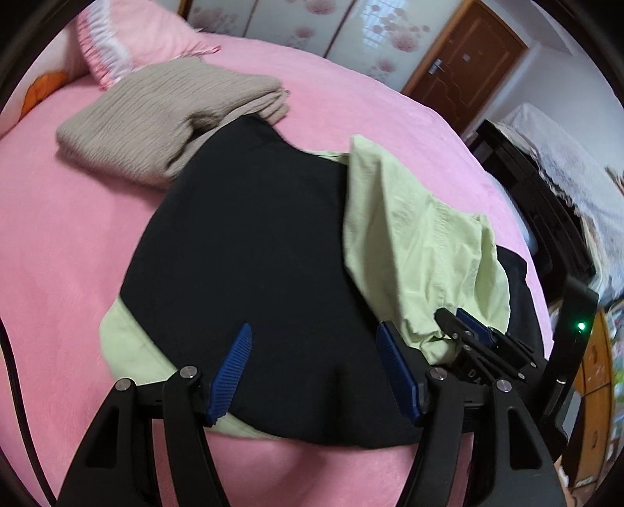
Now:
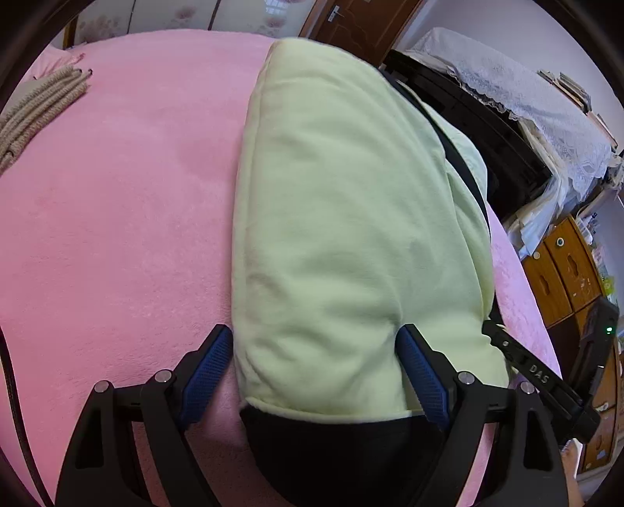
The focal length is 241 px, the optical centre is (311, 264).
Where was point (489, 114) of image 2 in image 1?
[554, 199]
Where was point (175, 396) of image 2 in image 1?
on the gripper
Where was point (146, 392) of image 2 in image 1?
on the gripper
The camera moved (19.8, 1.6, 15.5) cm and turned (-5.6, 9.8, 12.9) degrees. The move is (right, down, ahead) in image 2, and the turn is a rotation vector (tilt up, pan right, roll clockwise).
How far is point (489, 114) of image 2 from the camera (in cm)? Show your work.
In image 1: (554, 199)
Lens distortion: too large to triangulate
Estimated depth ~ 72.9 cm
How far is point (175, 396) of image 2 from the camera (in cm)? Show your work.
In image 1: it moves with the camera, so can't triangulate
Estimated depth ~ 6.1 cm
